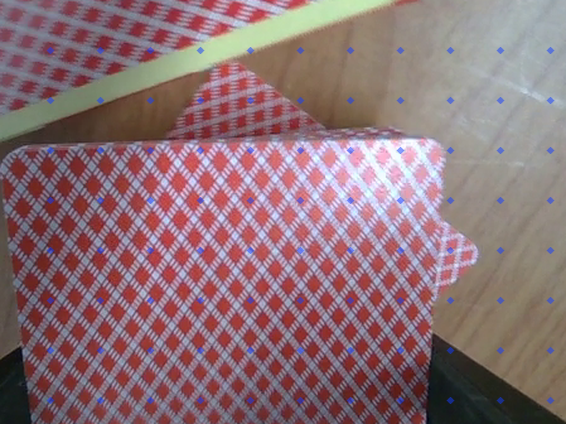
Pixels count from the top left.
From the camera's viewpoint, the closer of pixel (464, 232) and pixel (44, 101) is pixel (44, 101).
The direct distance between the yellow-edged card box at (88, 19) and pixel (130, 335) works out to 45mm.
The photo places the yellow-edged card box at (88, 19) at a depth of 63mm.
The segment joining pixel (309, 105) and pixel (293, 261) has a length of 32mm.
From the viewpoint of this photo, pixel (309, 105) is 89mm away.
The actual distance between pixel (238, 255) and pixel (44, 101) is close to 36mm.
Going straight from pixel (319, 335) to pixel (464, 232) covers 41mm.
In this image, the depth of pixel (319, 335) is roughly 75mm.
